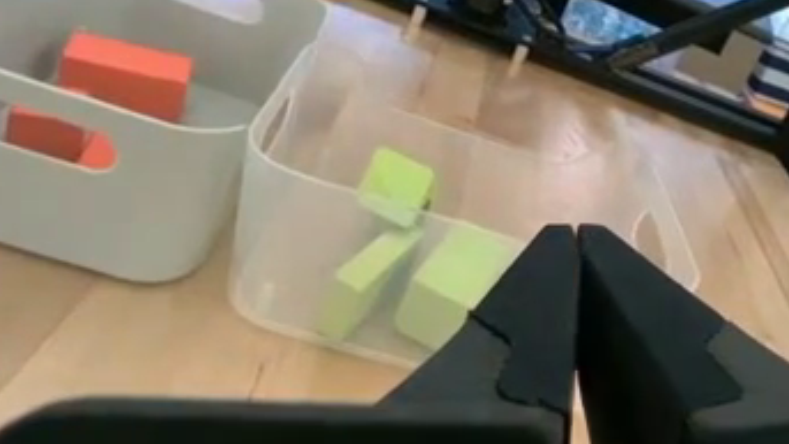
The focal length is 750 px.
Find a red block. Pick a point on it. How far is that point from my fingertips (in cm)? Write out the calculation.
Where the fingertips would meet: pixel (575, 259), depth ≈ 11.0 cm
Red block: pixel (127, 74), depth ≈ 36.4 cm
Forward = object depth - fingertip depth = 36.4 - 11.0 = 25.4 cm
Right of the fingertips ≈ -19.6 cm
Down from the fingertips ≈ -4.6 cm
Straight-line distance = sqrt(forward^2 + right^2 + down^2) = sqrt(25.4^2 + (-19.6)^2 + (-4.6)^2) = 32.4 cm
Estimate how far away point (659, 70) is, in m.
0.815
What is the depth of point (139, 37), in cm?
43.6
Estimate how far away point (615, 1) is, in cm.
109.6
